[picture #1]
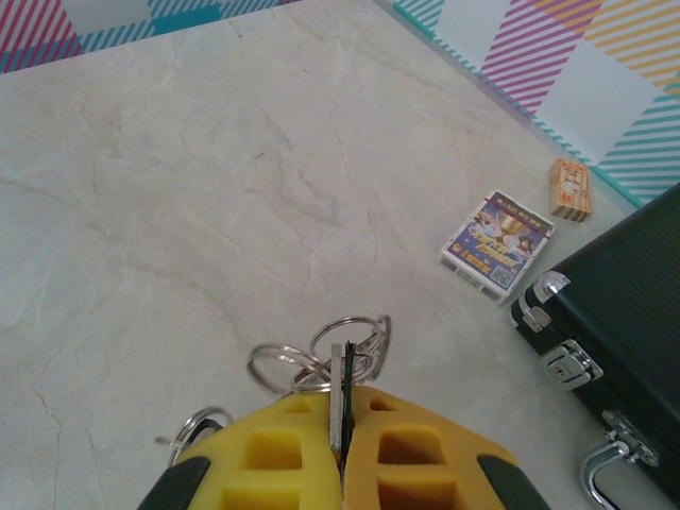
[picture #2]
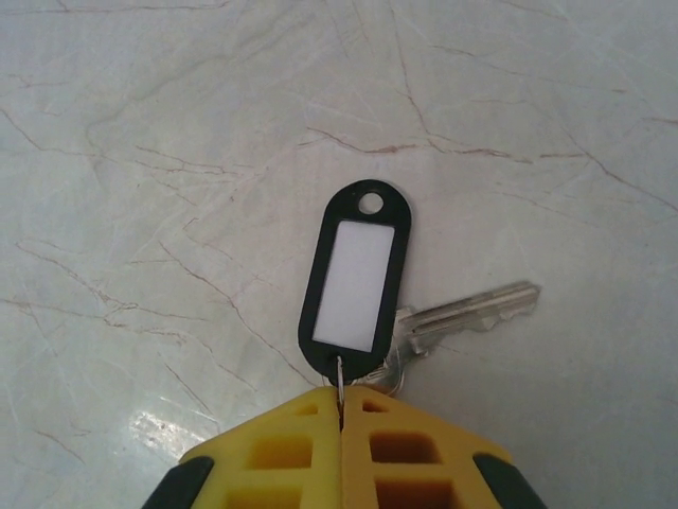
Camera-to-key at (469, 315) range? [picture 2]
~95 millimeters
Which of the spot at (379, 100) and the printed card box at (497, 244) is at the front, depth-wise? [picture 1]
the printed card box at (497, 244)
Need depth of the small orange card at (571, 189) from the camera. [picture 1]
~368 millimeters
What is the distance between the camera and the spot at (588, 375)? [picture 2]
~87 millimeters
